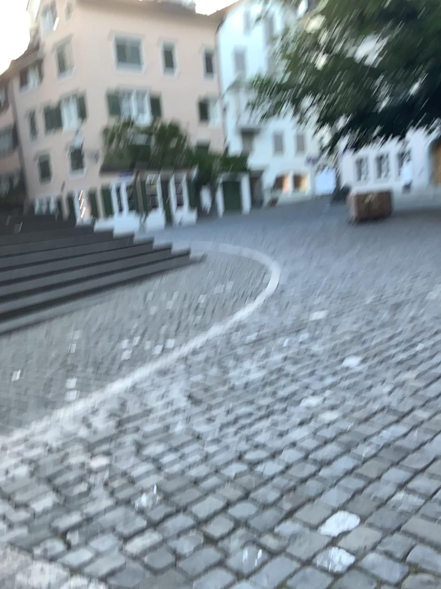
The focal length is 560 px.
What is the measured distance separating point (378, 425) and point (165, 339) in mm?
2266

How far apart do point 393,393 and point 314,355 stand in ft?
3.05

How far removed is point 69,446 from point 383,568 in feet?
6.41

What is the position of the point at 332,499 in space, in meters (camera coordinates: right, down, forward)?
(0.49, 0.89, 2.45)

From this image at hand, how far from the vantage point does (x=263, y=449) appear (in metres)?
2.98

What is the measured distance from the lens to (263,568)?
6.75 feet

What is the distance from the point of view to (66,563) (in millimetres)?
2170

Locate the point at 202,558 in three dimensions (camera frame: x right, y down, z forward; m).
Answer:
(-0.07, 1.01, 2.17)

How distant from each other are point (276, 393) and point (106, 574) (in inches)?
73.2

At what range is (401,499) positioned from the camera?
2.39 meters

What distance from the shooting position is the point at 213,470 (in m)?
2.81

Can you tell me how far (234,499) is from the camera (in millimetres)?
2532

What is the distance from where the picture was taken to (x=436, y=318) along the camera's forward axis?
15.7ft

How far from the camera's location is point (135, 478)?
2.83m

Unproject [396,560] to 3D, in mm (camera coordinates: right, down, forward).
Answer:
(626, 945, 2000)

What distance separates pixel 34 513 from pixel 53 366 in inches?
82.1

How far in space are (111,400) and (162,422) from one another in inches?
21.2

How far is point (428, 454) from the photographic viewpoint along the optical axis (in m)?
2.72
